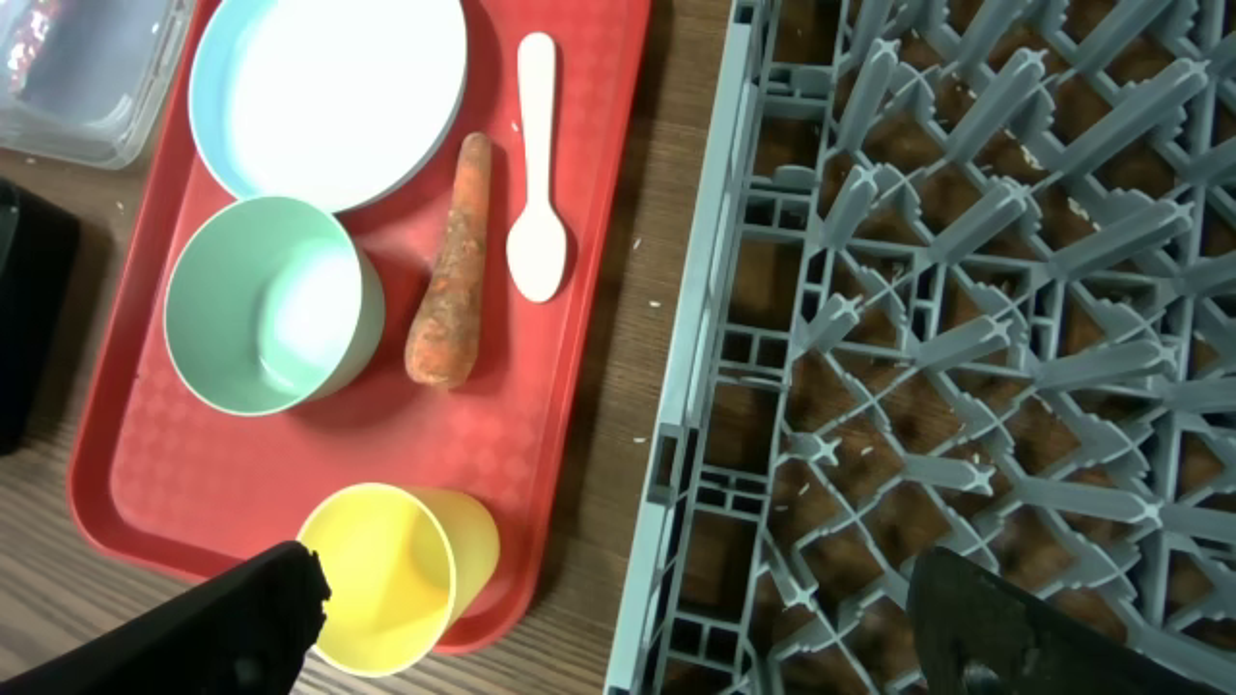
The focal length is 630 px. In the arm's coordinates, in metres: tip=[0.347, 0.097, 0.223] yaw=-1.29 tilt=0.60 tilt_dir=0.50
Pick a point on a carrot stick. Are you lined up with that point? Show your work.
Carrot stick: at (445, 336)
Spot straight below the gripper: (668, 499)
Offset right in the picture ≈ -0.116 m
Offset up in the picture ≈ 0.073 m
Picture right, in the arm's axes = (cos(yaw), sin(yaw)) = (cos(-1.29), sin(-1.29)) = (0.277, -0.961)
Picture up, in the arm's axes = (-sin(yaw), cos(yaw)) = (0.961, 0.277)
Move = offset right · picture right + offset up · picture up = -0.116 · (0.277, -0.961) + 0.073 · (0.961, 0.277) = (0.038, 0.132) m
Goal = tip + move = (0.347, 0.097) + (0.038, 0.132) = (0.385, 0.229) m
Length of the move = √(0.038² + 0.132²) = 0.137 m
Lined up (within 0.02 m)? 0.137 ≥ 0.02, so no
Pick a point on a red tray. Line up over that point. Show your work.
Red tray: at (199, 483)
Spot straight below the gripper: (668, 499)
Offset right in the picture ≈ -0.285 m
Offset up in the picture ≈ -0.005 m (measured in the arm's xy plane; from this camera angle, the point appears above the landing spot)
Picture right, in the arm's axes = (cos(yaw), sin(yaw)) = (cos(-1.29), sin(-1.29)) = (0.277, -0.961)
Picture up, in the arm's axes = (-sin(yaw), cos(yaw)) = (0.961, 0.277)
Move = offset right · picture right + offset up · picture up = -0.285 · (0.277, -0.961) + (-0.005) · (0.961, 0.277) = (-0.084, 0.272) m
Goal = tip + move = (0.347, 0.097) + (-0.084, 0.272) = (0.263, 0.369) m
Length of the move = √((-0.084)² + 0.272²) = 0.285 m
Already lined up (within 0.02 m)? 0.285 ≥ 0.02, so no
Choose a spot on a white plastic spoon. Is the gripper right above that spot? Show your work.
White plastic spoon: at (537, 232)
Spot straight below the gripper: (668, 499)
Offset right in the picture ≈ -0.076 m
Offset up in the picture ≈ 0.135 m
Picture right, in the arm's axes = (cos(yaw), sin(yaw)) = (cos(-1.29), sin(-1.29)) = (0.277, -0.961)
Picture up, in the arm's axes = (-sin(yaw), cos(yaw)) = (0.961, 0.277)
Move = offset right · picture right + offset up · picture up = -0.076 · (0.277, -0.961) + 0.135 · (0.961, 0.277) = (0.109, 0.110) m
Goal = tip + move = (0.347, 0.097) + (0.109, 0.110) = (0.456, 0.207) m
Length of the move = √(0.109² + 0.110²) = 0.155 m
Lined up (within 0.02 m)? 0.155 ≥ 0.02, so no
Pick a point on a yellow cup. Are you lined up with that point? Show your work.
Yellow cup: at (400, 541)
Spot straight below the gripper: (668, 499)
Offset right in the picture ≈ -0.135 m
Offset up in the picture ≈ -0.028 m
Picture right, in the arm's axes = (cos(yaw), sin(yaw)) = (cos(-1.29), sin(-1.29)) = (0.277, -0.961)
Picture up, in the arm's axes = (-sin(yaw), cos(yaw)) = (0.961, 0.277)
Move = offset right · picture right + offset up · picture up = -0.135 · (0.277, -0.961) + (-0.028) · (0.961, 0.277) = (-0.064, 0.122) m
Goal = tip + move = (0.347, 0.097) + (-0.064, 0.122) = (0.283, 0.219) m
Length of the move = √((-0.064)² + 0.122²) = 0.138 m
Lined up (within 0.02 m)? 0.138 ≥ 0.02, so no
